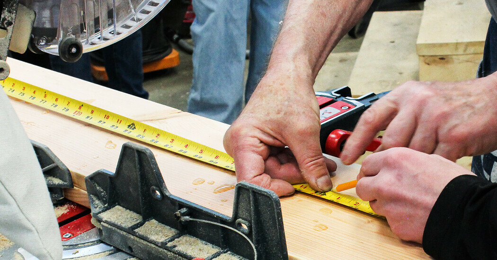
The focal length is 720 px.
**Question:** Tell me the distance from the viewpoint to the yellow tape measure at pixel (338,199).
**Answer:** 92.4 centimetres

